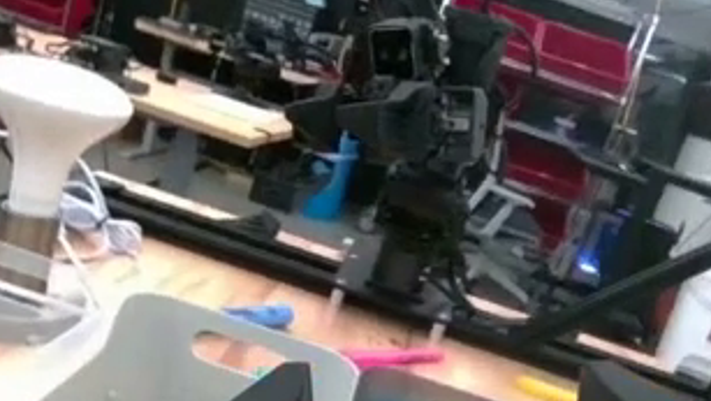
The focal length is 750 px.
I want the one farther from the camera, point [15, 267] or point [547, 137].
Point [547, 137]

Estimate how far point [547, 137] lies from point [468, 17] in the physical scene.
3.63 m

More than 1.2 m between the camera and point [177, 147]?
Yes

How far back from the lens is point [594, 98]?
4.19 m

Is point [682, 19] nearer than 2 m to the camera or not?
No

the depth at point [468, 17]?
0.66 m

